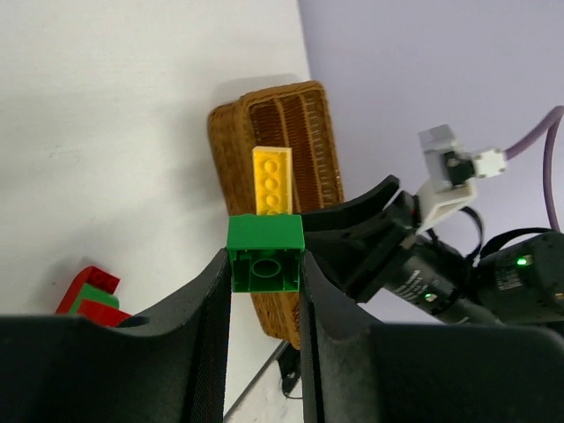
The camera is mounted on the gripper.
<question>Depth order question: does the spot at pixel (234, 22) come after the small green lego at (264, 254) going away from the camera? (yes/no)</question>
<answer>Yes</answer>
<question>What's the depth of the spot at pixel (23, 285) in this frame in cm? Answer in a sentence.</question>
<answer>That's 27.0 centimeters.</answer>
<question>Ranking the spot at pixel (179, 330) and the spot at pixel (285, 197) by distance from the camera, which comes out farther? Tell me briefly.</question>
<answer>Farther: the spot at pixel (285, 197)</answer>
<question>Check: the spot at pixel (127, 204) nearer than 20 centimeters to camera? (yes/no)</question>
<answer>No</answer>
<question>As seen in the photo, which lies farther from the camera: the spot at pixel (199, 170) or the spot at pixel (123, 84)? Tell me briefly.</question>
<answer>Probably the spot at pixel (199, 170).</answer>
